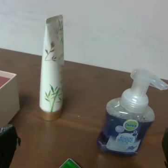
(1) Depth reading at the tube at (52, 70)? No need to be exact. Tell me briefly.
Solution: The tube at (52, 70) sits 10 inches from the camera.
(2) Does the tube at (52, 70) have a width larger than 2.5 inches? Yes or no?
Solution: no
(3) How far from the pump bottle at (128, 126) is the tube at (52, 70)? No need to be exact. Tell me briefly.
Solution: Going straight from the tube at (52, 70) to the pump bottle at (128, 126) covers 6 inches.
